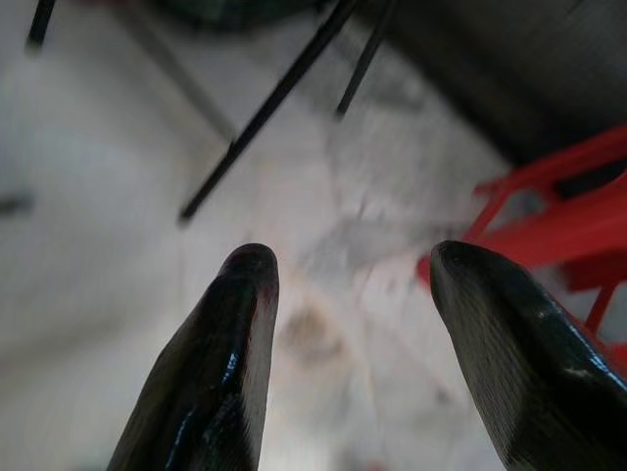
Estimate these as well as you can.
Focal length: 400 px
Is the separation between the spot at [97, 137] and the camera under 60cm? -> Nope
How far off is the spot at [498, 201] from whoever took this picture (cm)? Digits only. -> 97.1
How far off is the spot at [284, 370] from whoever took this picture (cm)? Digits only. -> 68.7
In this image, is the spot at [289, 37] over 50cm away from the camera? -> Yep
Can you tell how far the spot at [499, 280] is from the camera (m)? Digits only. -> 0.070
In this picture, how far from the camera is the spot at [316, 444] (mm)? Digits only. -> 667
